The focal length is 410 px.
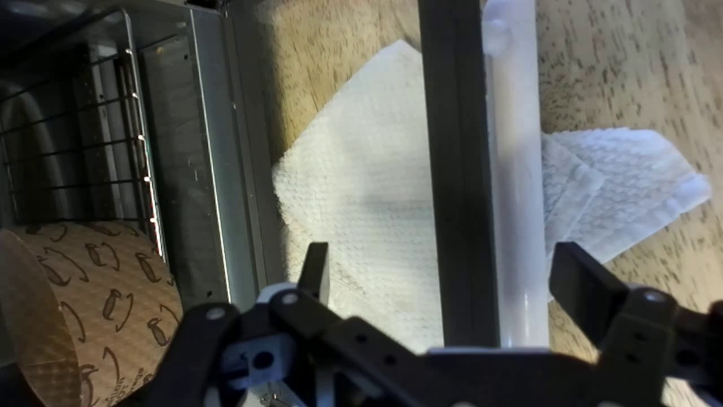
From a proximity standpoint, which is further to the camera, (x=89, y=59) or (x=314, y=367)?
(x=89, y=59)

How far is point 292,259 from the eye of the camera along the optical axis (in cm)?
28.5

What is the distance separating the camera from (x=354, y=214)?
0.821 ft

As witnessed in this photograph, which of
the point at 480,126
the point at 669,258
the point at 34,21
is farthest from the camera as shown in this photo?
the point at 34,21

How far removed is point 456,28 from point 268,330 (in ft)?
0.433

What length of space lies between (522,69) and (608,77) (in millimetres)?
45

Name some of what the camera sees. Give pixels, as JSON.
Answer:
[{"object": "dark-framed glass oven door", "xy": [460, 169]}]

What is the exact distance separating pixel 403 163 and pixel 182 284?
0.759 feet

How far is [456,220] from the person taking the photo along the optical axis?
17.5 cm

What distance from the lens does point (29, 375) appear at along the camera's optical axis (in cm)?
21.5

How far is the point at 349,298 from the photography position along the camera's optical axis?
26.2cm

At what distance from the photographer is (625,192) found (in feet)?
0.606

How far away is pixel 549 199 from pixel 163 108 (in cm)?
29.4

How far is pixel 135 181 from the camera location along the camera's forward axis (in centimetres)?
33.3

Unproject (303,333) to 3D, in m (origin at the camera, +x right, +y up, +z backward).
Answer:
(-0.014, -0.030, -0.098)

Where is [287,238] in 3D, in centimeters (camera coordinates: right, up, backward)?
(-5.2, -2.2, -28.4)

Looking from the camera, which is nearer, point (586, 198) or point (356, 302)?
point (586, 198)

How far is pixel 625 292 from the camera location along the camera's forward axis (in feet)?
0.403
